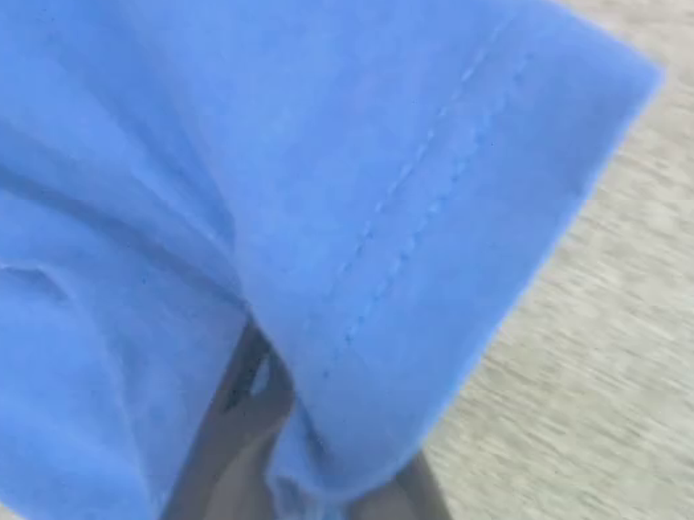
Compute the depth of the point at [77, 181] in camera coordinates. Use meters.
0.120 m.
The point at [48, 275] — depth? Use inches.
4.9 in.
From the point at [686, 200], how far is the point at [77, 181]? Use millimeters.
108 mm.
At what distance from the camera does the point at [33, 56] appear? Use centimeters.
11.4 cm.
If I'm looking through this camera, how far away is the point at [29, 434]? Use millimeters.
133 mm.
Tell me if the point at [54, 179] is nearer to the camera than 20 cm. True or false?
True.
